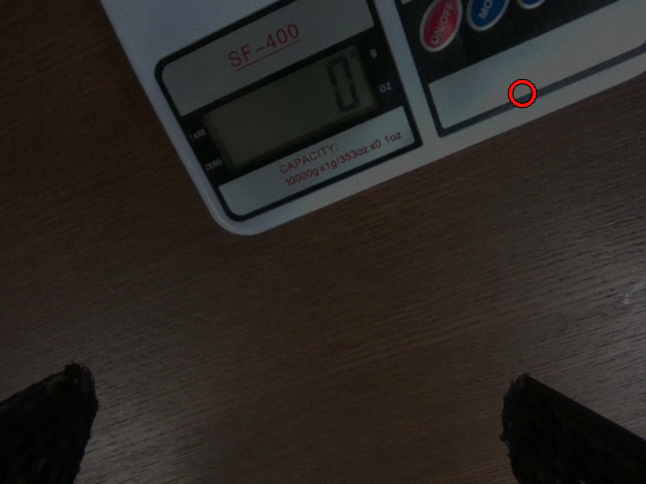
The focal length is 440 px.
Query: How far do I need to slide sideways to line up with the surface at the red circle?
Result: Approximately 0.07 metres right.
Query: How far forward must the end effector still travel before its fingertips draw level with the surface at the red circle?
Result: Roughly 0.07 metres.
